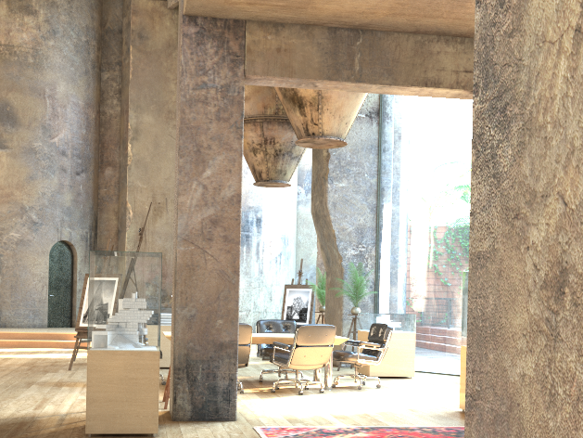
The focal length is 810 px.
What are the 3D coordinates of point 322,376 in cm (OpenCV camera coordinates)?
(48, 247, 1266)

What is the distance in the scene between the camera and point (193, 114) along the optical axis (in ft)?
25.9

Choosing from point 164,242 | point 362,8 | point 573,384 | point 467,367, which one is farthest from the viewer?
point 164,242

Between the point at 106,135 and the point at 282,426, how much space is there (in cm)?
1687

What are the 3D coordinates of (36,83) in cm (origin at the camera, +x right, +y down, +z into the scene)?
(-647, -342, 2100)

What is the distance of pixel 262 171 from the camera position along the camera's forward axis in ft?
56.8

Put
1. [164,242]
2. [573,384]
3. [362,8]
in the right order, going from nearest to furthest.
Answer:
1. [573,384]
2. [362,8]
3. [164,242]

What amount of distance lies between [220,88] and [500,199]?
6.95m

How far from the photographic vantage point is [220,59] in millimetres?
7978

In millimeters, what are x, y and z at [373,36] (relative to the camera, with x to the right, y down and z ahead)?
(800, -1778, 8282)

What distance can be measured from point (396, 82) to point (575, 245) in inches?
294

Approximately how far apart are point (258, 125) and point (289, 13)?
9141mm

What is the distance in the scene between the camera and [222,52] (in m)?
7.99

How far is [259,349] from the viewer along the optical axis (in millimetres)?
11868

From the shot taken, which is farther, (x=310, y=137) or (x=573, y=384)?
(x=310, y=137)

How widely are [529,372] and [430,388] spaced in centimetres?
1053

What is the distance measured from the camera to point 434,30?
27.1 ft

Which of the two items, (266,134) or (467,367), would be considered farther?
(266,134)

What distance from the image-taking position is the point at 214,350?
7700mm

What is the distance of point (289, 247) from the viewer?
2283 cm

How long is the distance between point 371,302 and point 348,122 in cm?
355

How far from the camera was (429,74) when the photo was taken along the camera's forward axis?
836 centimetres

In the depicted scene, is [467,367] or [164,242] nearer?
[467,367]
